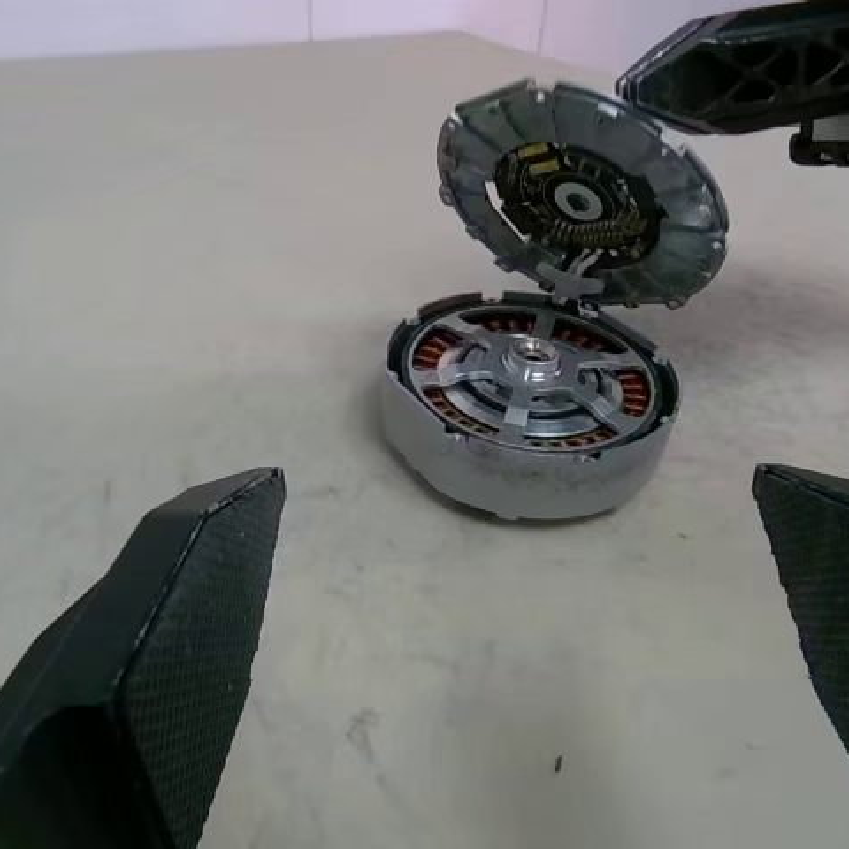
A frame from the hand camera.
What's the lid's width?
8.9 cm

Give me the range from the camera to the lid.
20.3 cm

